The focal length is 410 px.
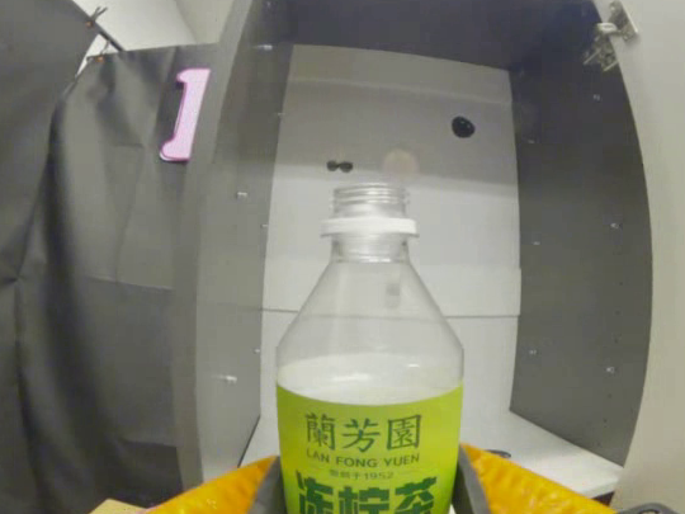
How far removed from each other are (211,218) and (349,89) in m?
0.435

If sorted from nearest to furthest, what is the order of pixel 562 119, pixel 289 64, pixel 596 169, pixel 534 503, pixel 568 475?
pixel 534 503 → pixel 568 475 → pixel 596 169 → pixel 562 119 → pixel 289 64

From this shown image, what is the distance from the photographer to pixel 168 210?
92.4 cm

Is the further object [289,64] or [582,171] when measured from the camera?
[289,64]

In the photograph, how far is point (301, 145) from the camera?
0.566m

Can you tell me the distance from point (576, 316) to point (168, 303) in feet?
2.550

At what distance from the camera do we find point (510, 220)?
0.580 m

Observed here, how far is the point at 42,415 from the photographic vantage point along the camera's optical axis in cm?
71.1

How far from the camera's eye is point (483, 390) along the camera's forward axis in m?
0.547

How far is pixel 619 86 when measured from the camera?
0.319 m

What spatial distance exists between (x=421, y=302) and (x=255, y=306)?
377 millimetres

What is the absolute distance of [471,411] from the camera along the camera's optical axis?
54.2cm

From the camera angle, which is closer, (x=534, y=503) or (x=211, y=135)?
(x=534, y=503)

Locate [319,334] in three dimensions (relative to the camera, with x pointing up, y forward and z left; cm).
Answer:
(-2.5, 11.4, 0.7)

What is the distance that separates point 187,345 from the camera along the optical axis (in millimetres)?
232

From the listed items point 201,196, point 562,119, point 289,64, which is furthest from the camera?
point 289,64

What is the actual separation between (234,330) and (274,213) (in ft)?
0.811

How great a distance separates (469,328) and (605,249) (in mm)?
244

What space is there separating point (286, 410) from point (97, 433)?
0.943 m

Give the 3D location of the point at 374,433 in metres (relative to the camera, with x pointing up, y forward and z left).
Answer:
(-0.054, 0.100, -0.008)

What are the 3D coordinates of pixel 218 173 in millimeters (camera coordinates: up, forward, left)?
(64, 263, 85)

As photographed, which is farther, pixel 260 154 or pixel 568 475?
pixel 260 154

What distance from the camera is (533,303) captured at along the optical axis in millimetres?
522
